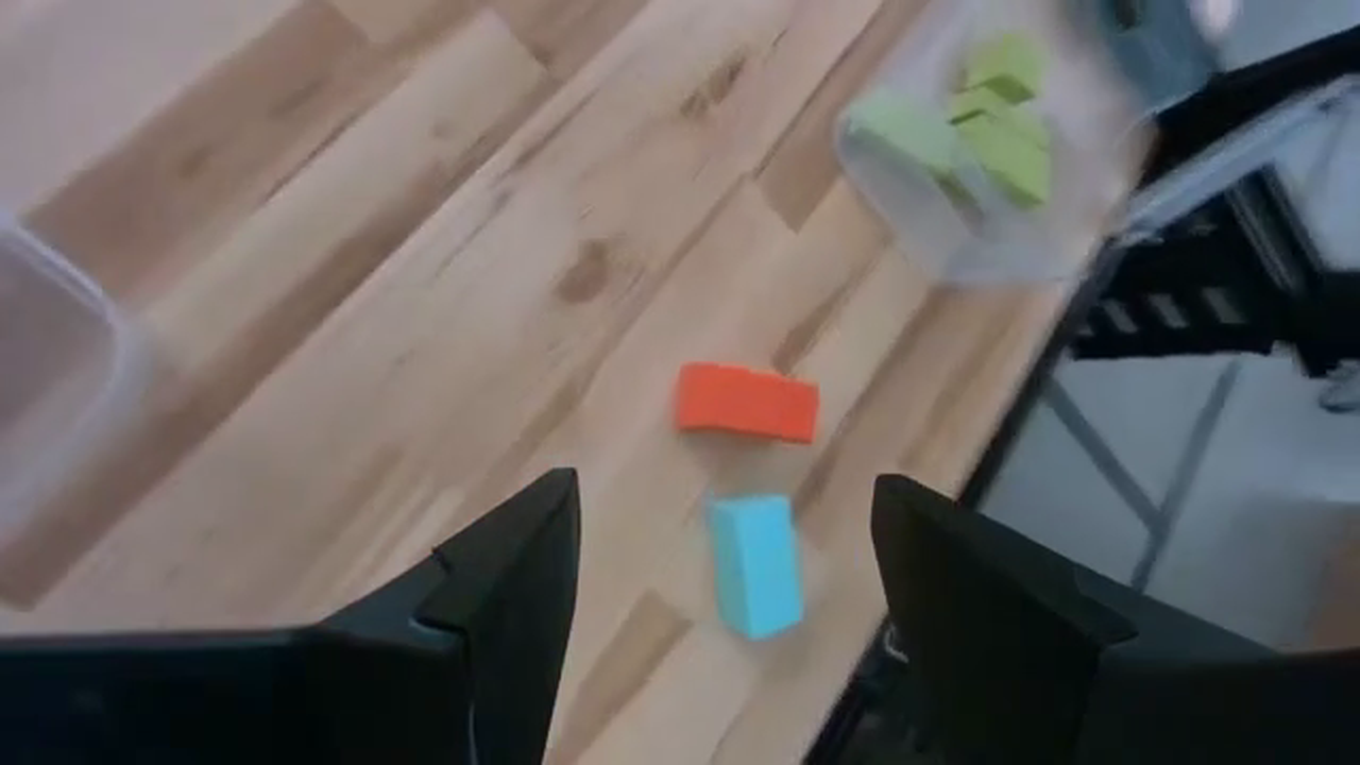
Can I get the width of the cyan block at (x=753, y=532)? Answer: 4.0 cm
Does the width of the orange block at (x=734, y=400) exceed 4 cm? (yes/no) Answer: No
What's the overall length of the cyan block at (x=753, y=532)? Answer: 6.6 cm
